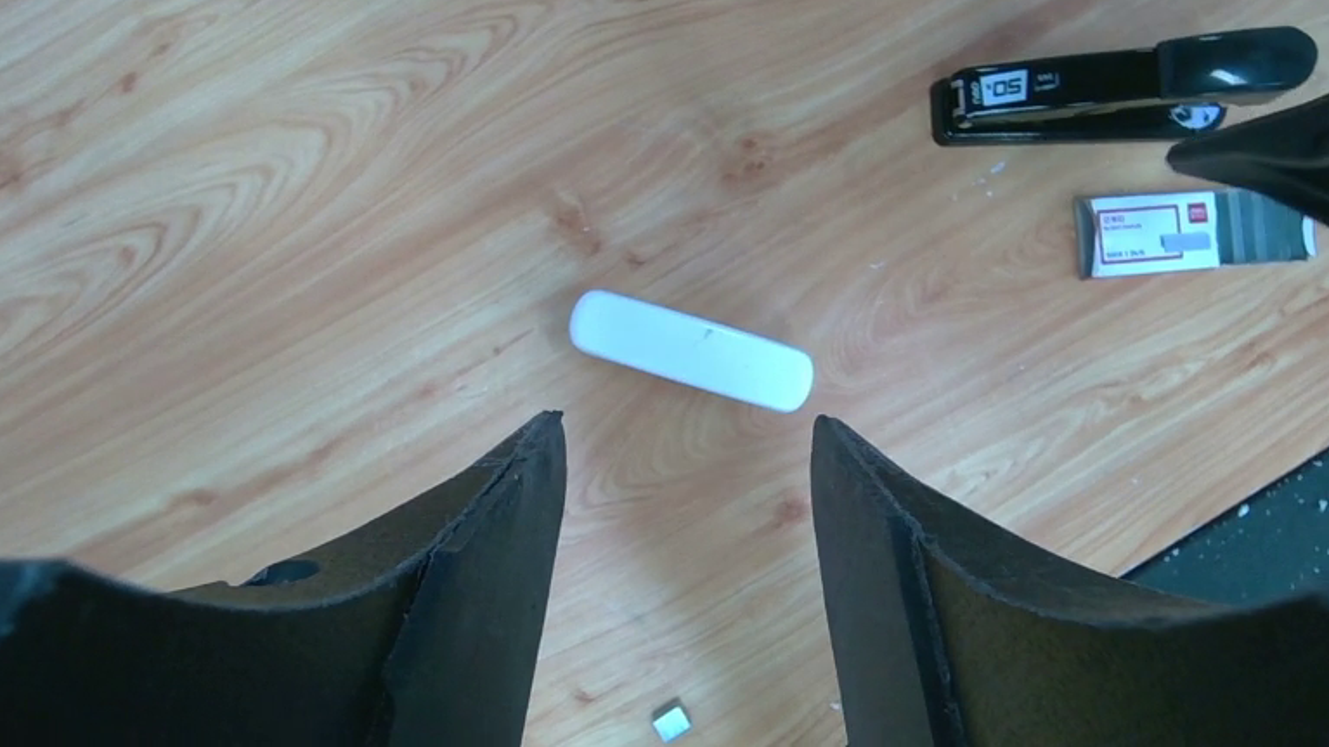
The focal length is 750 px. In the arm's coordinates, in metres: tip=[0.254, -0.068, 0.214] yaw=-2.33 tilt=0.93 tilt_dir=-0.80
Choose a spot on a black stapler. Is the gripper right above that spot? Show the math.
Black stapler: at (1109, 96)
Where the gripper would land: (661, 390)
Offset right in the picture ~ 0.192 m
Offset up in the picture ~ 0.131 m
Picture right, in the arm's axes = (cos(yaw), sin(yaw)) = (cos(-2.33), sin(-2.33)) = (-0.688, -0.725)
Picture up, in the arm's axes = (-sin(yaw), cos(yaw)) = (0.725, -0.688)
Move = offset right * picture right + offset up * picture up = 0.192 * (-0.688, -0.725) + 0.131 * (0.725, -0.688) = (-0.037, -0.229) m
Goal = tip + move = (0.254, -0.068) + (-0.037, -0.229) = (0.217, -0.297) m
Length of the move = sqrt((-0.037)**2 + (-0.229)**2) = 0.232 m
Lined up (within 0.02 m)? 0.232 >= 0.02, so no
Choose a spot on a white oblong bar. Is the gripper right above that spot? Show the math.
White oblong bar: at (697, 352)
Where the gripper would land: (661, 390)
Offset right in the picture ~ 0.014 m
Offset up in the picture ~ 0.017 m
Picture right, in the arm's axes = (cos(yaw), sin(yaw)) = (cos(-2.33), sin(-2.33)) = (-0.688, -0.725)
Picture up, in the arm's axes = (-sin(yaw), cos(yaw)) = (0.725, -0.688)
Move = offset right * picture right + offset up * picture up = 0.014 * (-0.688, -0.725) + 0.017 * (0.725, -0.688) = (0.003, -0.022) m
Goal = tip + move = (0.254, -0.068) + (0.003, -0.022) = (0.257, -0.090) m
Length of the move = sqrt(0.003**2 + (-0.022)**2) = 0.022 m
Lined up (within 0.02 m)? 0.022 >= 0.02, so no
